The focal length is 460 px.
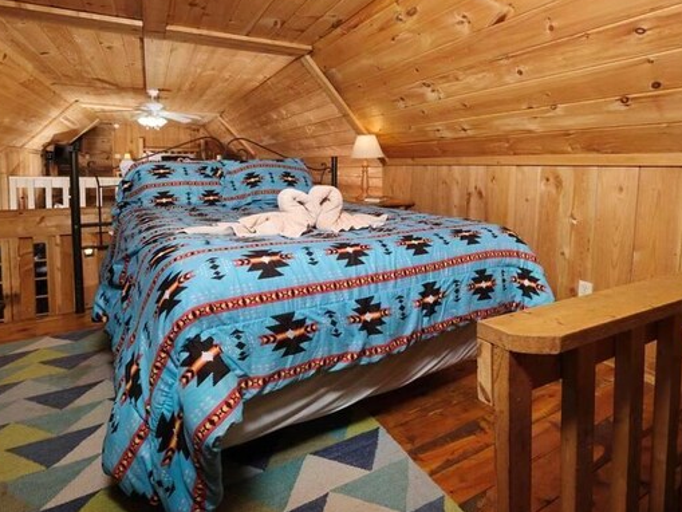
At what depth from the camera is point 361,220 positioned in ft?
6.94

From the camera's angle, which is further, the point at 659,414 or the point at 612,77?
the point at 612,77

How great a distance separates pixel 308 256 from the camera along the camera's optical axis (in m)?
1.51

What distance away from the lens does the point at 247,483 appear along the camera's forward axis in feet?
4.87

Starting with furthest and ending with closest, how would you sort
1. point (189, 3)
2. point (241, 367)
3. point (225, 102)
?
point (225, 102) → point (189, 3) → point (241, 367)

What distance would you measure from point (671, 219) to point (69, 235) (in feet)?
11.0

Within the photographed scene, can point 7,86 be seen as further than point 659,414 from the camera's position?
Yes

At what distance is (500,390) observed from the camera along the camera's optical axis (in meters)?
0.74

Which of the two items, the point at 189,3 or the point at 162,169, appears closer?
the point at 189,3

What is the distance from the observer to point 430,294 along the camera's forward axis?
5.55ft

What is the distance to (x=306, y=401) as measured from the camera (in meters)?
1.60

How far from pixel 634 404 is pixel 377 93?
2639 mm

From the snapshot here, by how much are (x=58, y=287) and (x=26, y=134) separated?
2906 mm

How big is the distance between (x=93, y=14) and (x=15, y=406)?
209 cm

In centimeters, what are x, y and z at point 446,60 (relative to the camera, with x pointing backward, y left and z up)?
(-239, -56, 103)

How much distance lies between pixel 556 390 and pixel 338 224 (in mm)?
1209

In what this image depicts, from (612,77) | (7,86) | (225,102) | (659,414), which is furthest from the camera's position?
(225,102)

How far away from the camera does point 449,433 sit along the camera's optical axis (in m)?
1.73

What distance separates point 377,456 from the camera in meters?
1.61

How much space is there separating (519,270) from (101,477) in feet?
5.56

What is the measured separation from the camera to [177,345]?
123 centimetres

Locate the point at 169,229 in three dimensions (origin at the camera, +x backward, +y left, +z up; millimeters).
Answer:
(-1868, 691, 106)

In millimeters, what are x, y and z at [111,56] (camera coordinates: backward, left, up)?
(-3584, 1787, 1553)
